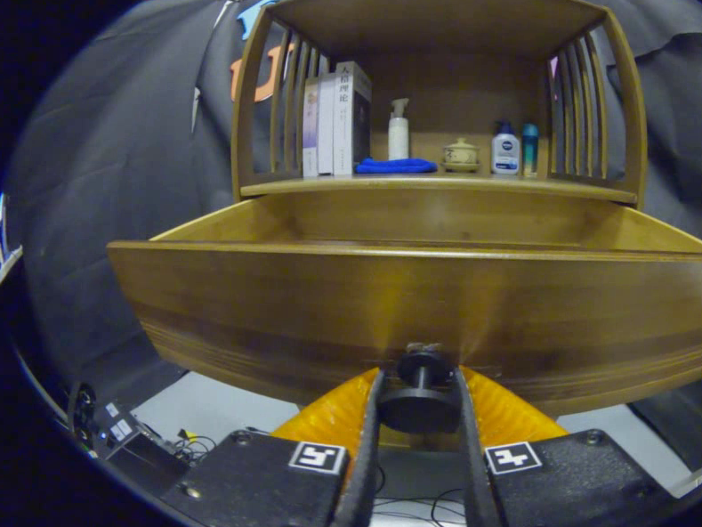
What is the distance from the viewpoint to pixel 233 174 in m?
0.37

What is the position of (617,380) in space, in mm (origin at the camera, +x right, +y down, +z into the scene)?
(171, 97, 112)

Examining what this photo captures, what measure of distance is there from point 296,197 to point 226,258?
1.025 ft

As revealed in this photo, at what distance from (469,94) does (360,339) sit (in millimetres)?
660

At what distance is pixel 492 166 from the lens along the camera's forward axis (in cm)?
54.2

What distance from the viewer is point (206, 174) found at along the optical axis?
3.346 ft

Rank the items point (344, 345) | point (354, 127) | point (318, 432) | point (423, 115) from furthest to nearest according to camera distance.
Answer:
point (423, 115) → point (354, 127) → point (344, 345) → point (318, 432)

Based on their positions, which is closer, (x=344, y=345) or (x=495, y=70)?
(x=344, y=345)

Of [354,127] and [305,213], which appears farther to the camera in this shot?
[354,127]

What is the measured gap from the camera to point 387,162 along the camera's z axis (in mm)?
500

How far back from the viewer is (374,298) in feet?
0.44

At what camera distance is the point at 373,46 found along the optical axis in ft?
1.60

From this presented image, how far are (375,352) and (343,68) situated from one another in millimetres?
566

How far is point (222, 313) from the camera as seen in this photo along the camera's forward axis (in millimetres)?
173

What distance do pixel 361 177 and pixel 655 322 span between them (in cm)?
35.1

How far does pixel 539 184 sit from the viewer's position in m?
0.27

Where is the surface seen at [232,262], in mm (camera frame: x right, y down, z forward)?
(-67, -1, 151)

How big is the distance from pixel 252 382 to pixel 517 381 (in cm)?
19.1

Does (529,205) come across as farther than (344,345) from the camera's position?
Yes

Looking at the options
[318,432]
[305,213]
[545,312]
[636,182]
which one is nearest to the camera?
[318,432]

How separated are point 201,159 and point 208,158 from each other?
46 millimetres

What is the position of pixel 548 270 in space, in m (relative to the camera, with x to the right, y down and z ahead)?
(0.084, 0.004, 0.103)

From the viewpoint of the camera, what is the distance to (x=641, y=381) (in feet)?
0.35
